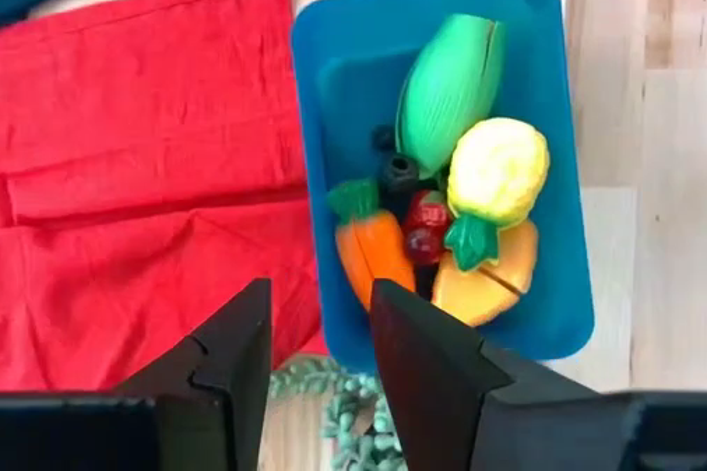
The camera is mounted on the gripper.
gripper advance to level with the carrot at pixel (x=376, y=252) (inches): 5
the teal-blue tupperware at pixel (x=320, y=66) from gripper fingertips (inches): 8
the red cloth at pixel (x=105, y=193) along-axis distance ahead of gripper (inches): 8
the carrot at pixel (x=376, y=252) lateral side vs the fingertips: right
